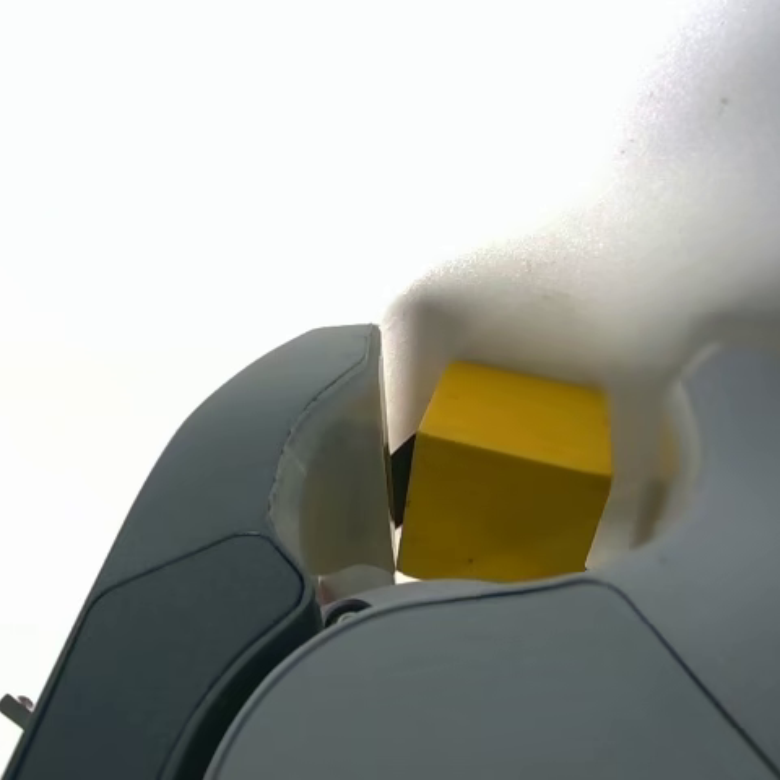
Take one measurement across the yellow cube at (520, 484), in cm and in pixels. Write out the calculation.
Physical span ≈ 4.0 cm
Opposite edges: (411, 464), (606, 501)
Span in the image = √((606 - 411)² + (501 - 464)²) = 198 px
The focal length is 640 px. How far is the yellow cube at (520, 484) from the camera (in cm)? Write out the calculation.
Depth = focal length × physical span / span in the image = 640 × 4.0 / 198 = 12.9 cm
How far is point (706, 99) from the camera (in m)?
0.13
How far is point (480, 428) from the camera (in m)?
0.14
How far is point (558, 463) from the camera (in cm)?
12.7
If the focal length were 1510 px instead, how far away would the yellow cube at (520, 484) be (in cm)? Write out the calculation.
Depth = focal length × physical span / span in the image = 1510 × 4.0 / 198 = 30.5 cm
